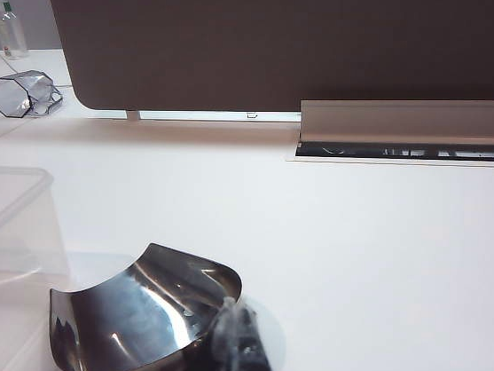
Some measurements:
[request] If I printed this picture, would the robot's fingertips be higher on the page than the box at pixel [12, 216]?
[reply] No.
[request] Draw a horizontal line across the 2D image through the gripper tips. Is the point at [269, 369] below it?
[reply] Yes.
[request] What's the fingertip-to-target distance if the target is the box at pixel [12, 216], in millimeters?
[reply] Measured from the fingertips, the box at pixel [12, 216] is 281 millimeters away.
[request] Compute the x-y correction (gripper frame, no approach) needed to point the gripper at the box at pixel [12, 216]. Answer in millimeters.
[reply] The in-plane displacement from the gripper axis to the box at pixel [12, 216] amounts to 190 millimeters to the left and 115 millimeters down.
